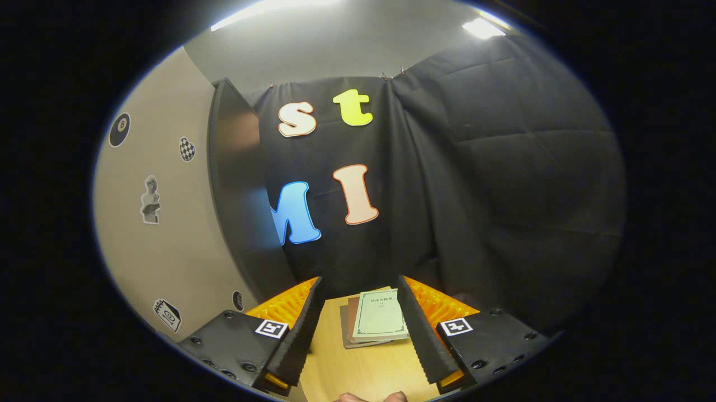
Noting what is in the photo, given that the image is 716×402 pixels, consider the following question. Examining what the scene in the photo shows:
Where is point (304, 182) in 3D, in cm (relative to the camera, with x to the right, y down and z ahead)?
(-24.1, -11.3, 76.0)

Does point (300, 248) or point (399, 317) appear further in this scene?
point (300, 248)

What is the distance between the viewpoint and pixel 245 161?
39.9 centimetres

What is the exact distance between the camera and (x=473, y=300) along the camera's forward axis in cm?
59.1

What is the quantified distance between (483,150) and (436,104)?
13.10 inches

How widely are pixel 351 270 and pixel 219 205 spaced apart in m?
0.705

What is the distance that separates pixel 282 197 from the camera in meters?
0.724

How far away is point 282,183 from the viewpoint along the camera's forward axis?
73.1 centimetres

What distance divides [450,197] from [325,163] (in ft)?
1.884

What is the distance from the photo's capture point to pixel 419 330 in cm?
7.5

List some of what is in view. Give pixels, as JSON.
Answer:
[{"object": "light wooden table", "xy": [358, 374]}]

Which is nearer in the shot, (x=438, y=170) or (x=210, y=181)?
(x=210, y=181)

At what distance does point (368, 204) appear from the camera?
2.772 ft

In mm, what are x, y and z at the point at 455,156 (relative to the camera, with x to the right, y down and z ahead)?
(383, -221, 617)

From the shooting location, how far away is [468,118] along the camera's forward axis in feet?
1.680

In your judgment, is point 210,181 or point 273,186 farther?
point 273,186

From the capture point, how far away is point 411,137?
790mm

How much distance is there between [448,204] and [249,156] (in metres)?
0.741
